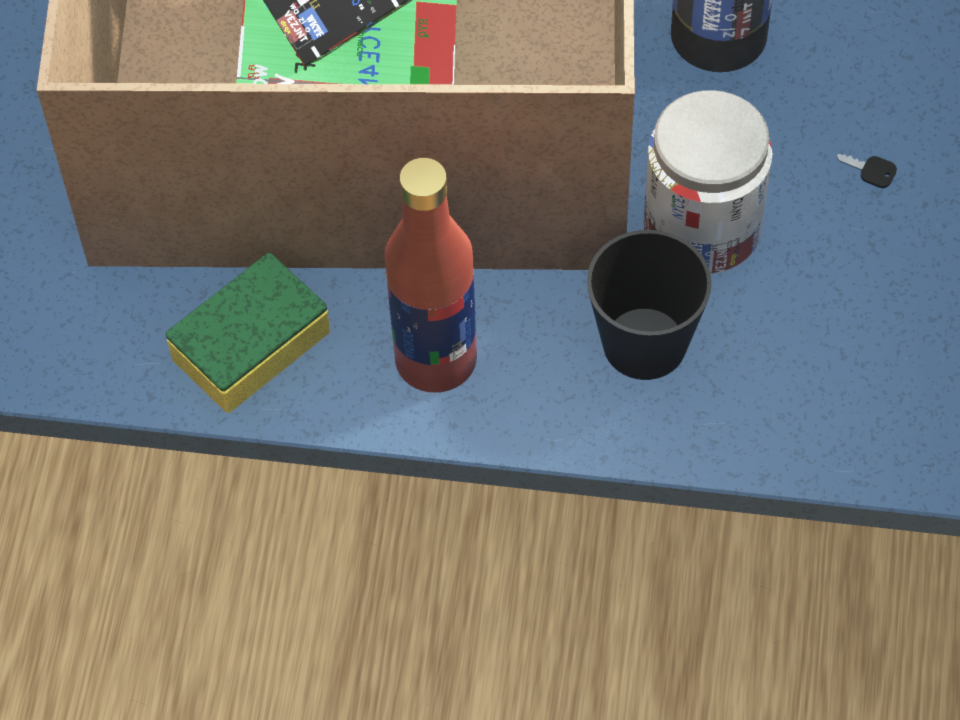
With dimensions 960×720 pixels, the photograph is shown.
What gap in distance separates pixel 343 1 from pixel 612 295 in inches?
11.26

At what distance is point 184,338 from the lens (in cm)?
177.7

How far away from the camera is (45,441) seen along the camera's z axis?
103.62 inches

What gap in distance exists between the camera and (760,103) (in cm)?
191.7

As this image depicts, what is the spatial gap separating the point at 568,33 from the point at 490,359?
11.83 inches

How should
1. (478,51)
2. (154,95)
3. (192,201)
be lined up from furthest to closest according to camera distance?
(478,51), (192,201), (154,95)

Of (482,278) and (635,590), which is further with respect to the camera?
(635,590)

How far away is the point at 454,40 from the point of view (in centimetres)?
187.5

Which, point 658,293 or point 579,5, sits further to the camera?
point 579,5

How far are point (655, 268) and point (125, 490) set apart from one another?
3.201 feet

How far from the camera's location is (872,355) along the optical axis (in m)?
1.802

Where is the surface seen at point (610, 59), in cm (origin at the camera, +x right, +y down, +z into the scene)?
(10.2, -23.4, 193.8)

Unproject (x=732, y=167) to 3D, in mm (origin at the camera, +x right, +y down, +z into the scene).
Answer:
(177, -135, 1742)

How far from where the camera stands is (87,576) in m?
2.551

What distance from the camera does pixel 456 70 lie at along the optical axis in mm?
1936

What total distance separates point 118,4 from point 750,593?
960 millimetres

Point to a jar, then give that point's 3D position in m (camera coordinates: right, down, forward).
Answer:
(709, 176), at (0.161, -0.128, 1.738)

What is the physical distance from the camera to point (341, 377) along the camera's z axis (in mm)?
1802

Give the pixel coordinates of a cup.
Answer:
(647, 299)
